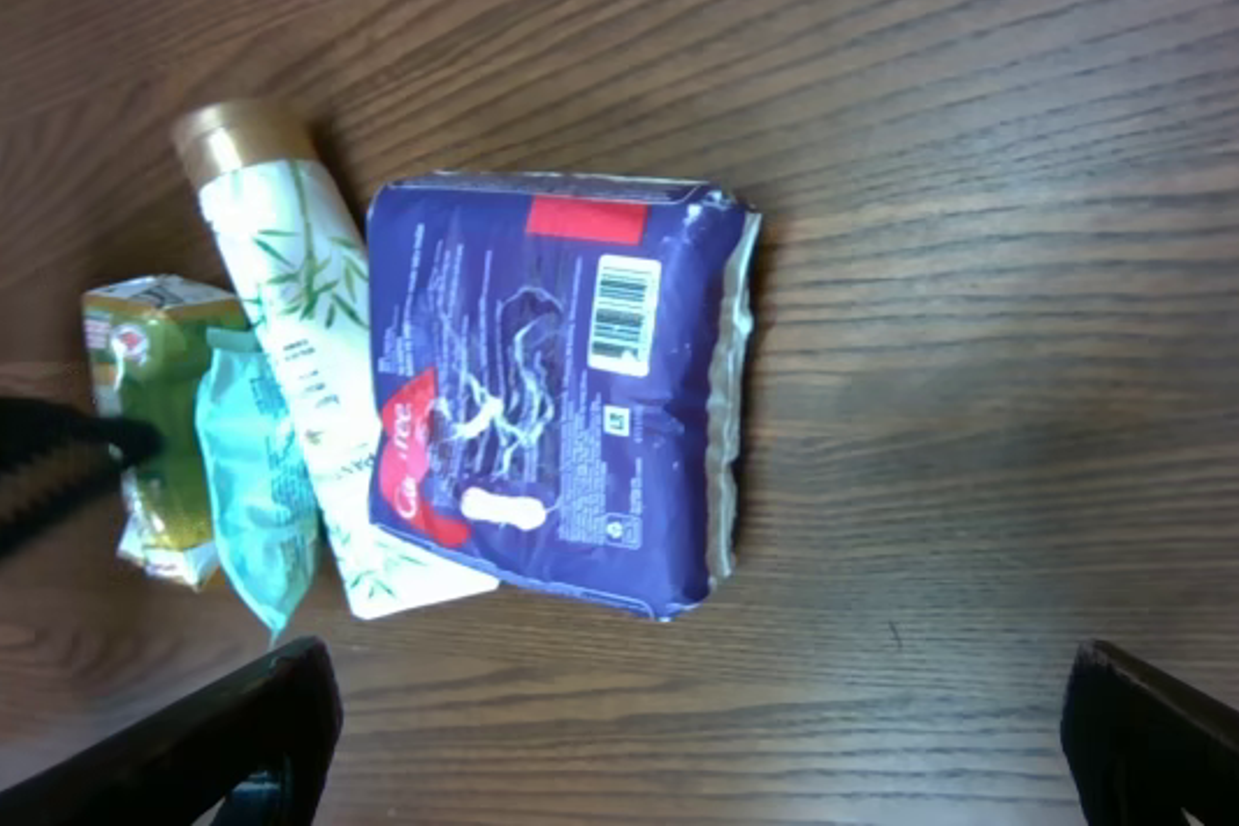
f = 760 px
Input: Which is the smaller object in reality, the barcode or the teal pouch?
Output: barcode
Input: The barcode is the destination. Which way should the teal pouch be pushed: left or right?
Output: right
Input: Determine whether the barcode is down or up from the teal pouch in the image.
Output: up
